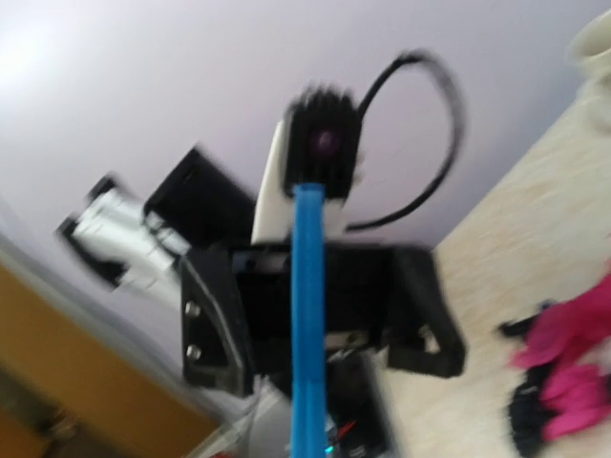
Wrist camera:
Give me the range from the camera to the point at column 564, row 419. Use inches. 12.5 inches
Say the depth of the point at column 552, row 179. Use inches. 22.7 inches
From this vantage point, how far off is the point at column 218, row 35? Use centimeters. 64.8 centimeters
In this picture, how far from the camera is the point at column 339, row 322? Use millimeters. 259 millimeters
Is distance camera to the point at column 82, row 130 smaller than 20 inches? no
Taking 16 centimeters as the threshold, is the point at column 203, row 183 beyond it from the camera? yes
